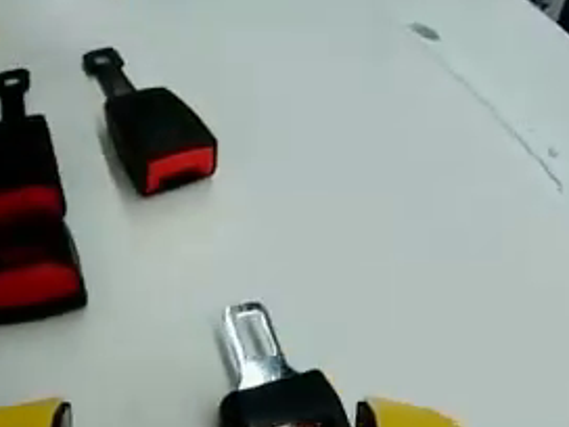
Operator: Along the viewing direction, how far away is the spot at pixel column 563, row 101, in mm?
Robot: About 540 millimetres
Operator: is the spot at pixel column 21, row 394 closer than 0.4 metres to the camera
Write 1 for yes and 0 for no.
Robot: 1
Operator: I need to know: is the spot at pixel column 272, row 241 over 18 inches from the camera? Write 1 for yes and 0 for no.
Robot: 0
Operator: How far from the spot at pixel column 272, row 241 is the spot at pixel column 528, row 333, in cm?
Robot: About 19.9 centimetres
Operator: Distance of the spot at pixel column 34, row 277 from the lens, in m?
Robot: About 0.173 metres
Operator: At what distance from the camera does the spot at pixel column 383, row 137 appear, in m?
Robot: About 0.363 metres
